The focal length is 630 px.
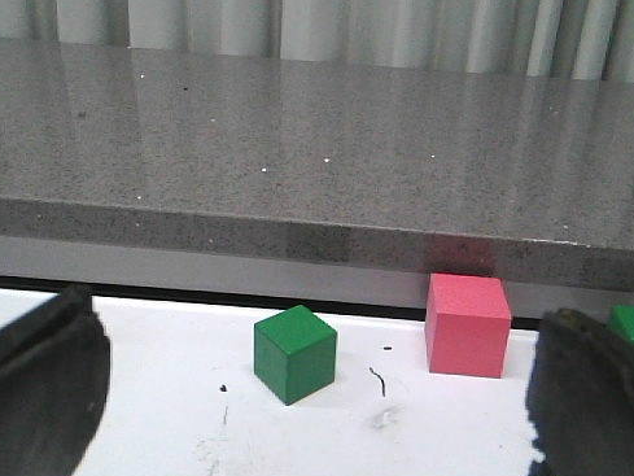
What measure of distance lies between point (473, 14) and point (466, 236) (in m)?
0.663

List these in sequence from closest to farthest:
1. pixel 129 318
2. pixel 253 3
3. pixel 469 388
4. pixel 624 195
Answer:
pixel 469 388, pixel 129 318, pixel 624 195, pixel 253 3

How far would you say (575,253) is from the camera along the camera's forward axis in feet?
1.796

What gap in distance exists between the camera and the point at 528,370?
0.540 meters

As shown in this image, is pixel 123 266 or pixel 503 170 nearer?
pixel 123 266

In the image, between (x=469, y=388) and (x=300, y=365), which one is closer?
(x=300, y=365)

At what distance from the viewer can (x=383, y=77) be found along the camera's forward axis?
104.7 centimetres

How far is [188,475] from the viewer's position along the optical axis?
0.437 metres

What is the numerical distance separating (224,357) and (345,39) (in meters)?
0.759

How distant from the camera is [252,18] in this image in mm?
1115

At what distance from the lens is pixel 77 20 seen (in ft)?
3.725

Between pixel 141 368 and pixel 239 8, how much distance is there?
30.06 inches

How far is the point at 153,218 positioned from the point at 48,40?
0.780m

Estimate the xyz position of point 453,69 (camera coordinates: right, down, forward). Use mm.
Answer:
(247, -306, 1133)

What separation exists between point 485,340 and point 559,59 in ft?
2.585

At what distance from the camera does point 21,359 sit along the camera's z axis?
0.077m

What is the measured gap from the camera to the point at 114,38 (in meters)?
1.180

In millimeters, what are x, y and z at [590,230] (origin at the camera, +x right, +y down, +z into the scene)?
(245, -7, 567)

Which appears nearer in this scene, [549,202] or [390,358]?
[390,358]

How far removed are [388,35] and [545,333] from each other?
107.7 cm

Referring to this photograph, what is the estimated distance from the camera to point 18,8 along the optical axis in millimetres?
1150

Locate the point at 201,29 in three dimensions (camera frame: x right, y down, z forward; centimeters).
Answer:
(-20.9, -37.9, 114.0)

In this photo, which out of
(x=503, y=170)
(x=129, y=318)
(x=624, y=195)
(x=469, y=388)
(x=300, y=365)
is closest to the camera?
(x=300, y=365)
